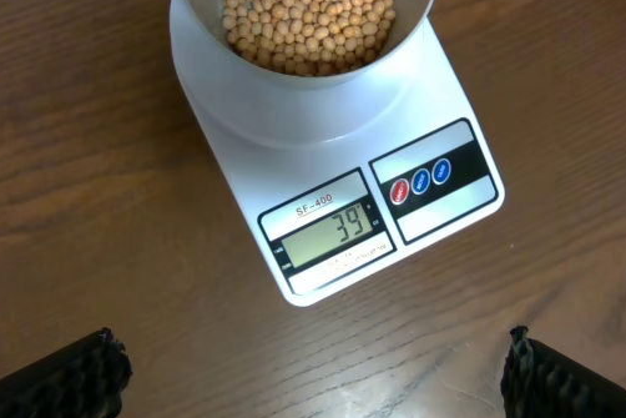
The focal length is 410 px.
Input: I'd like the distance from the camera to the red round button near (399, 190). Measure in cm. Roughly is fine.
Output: It's roughly 24 cm from the lens.
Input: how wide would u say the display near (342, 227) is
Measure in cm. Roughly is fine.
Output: I'd put it at 2 cm.
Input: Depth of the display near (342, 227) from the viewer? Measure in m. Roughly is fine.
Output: The depth is 0.24 m.
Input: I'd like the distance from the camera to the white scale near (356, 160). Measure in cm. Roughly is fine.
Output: Around 24 cm.
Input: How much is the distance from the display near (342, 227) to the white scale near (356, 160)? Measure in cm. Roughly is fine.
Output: Just about 4 cm.
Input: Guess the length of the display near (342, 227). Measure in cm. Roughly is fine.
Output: 5 cm, roughly.
